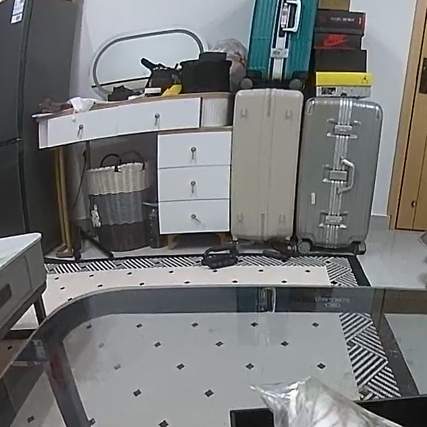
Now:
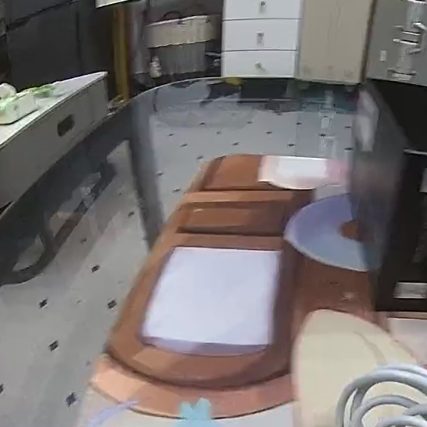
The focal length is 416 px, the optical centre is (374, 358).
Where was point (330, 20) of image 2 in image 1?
[259, 165]
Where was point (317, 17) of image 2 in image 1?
[246, 162]
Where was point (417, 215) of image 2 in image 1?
out of view
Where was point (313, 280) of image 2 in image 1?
out of view
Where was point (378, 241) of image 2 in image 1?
out of view
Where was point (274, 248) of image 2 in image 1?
out of view
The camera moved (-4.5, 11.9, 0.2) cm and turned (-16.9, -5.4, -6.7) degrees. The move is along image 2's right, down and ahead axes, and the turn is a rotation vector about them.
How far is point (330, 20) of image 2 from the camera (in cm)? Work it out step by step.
In image 1: (259, 165)
Lens distortion: too large to triangulate
Estimated depth ≈ 134.4 cm
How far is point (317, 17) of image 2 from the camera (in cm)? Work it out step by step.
In image 1: (246, 162)
Lens distortion: too large to triangulate
Estimated depth ≈ 132.5 cm
